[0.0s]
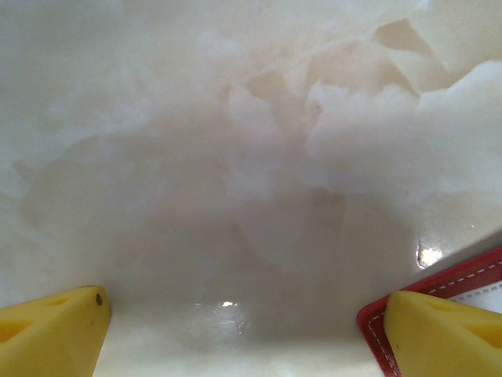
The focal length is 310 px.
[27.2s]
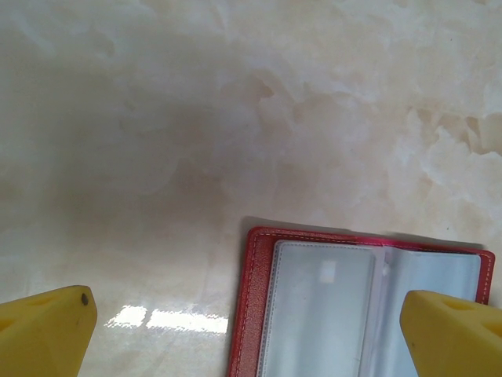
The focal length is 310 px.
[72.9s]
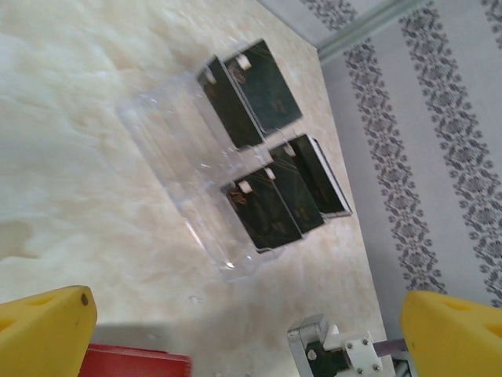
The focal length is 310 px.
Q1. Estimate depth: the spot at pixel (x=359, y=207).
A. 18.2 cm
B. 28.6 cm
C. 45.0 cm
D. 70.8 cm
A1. D

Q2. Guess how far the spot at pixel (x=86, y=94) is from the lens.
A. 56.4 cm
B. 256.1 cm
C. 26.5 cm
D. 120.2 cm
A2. C

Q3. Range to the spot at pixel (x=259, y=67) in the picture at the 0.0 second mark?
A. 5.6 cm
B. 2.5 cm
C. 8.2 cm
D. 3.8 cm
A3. C

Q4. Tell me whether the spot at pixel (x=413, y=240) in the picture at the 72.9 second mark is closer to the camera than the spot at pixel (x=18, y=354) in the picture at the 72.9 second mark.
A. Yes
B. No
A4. B

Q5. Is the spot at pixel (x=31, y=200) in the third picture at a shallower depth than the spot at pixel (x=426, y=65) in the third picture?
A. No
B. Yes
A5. B

